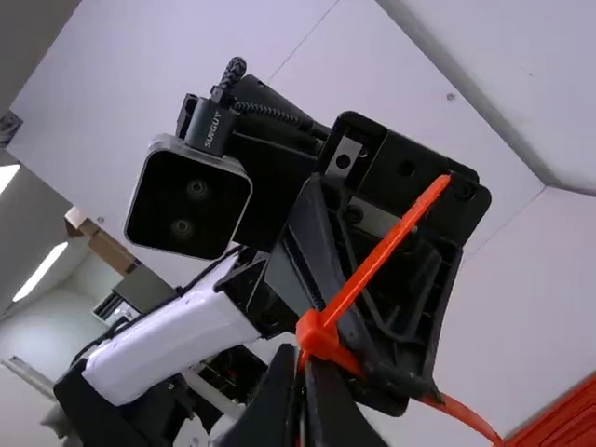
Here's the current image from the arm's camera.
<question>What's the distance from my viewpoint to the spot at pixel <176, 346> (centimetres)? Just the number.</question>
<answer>29.7</answer>
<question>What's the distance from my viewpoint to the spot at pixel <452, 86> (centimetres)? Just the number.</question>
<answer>76.2</answer>
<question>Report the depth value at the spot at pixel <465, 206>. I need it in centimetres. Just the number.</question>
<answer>13.8</answer>
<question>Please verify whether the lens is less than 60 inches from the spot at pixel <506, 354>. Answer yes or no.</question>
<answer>yes</answer>
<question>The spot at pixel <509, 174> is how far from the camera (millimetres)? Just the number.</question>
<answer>807</answer>
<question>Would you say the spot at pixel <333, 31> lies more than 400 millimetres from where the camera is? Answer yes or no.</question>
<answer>yes</answer>
